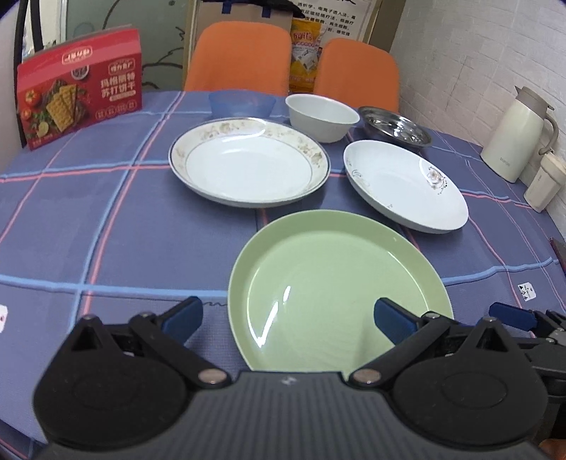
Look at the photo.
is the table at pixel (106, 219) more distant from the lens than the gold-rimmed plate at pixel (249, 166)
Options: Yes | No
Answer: No
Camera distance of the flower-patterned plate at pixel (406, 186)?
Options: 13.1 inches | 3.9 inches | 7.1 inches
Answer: 13.1 inches
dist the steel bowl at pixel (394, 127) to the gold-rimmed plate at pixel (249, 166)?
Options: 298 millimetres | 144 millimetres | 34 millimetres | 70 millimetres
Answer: 298 millimetres
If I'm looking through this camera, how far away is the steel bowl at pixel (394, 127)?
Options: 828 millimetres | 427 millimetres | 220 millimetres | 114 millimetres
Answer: 427 millimetres
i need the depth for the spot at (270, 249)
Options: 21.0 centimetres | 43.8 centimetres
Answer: 21.0 centimetres
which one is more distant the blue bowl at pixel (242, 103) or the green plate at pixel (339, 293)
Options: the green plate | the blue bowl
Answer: the blue bowl
